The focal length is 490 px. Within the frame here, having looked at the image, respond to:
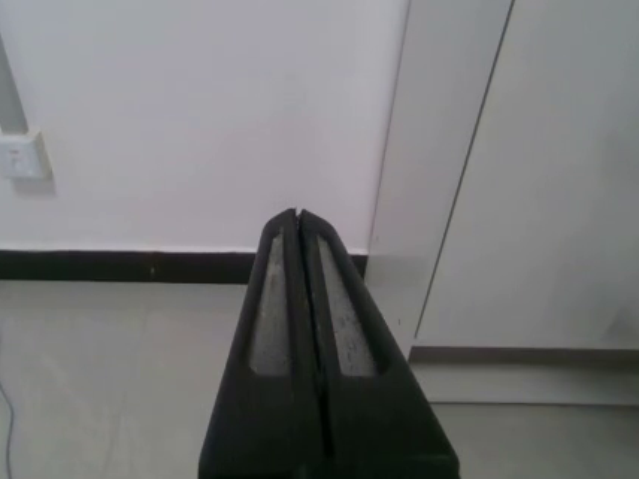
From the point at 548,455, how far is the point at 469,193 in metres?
0.435

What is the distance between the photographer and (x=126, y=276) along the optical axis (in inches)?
31.15

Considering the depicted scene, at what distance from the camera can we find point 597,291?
24.03 inches

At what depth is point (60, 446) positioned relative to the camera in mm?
603

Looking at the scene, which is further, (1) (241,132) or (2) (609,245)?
(1) (241,132)

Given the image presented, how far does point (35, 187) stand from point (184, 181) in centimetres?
23.1

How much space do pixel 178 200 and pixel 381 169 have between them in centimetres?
31.6

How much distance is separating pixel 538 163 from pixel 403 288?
227mm

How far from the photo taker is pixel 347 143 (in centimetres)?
72.5

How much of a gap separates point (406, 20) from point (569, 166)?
0.281 metres

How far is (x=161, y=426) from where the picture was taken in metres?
0.643

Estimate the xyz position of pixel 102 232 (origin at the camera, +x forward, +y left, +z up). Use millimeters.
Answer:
(756, 355, 13)

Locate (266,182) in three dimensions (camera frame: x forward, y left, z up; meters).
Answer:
(0.745, 0.084, 0.087)

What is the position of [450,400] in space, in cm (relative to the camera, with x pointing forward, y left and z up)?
(72.5, -18.6, -23.4)

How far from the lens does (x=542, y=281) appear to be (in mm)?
588

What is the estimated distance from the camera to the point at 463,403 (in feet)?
2.432

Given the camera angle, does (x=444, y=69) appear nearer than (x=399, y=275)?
Yes

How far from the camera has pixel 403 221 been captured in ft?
2.117

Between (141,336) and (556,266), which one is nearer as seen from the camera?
(556,266)

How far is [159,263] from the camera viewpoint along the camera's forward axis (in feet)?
2.582

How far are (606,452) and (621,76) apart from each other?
0.534m
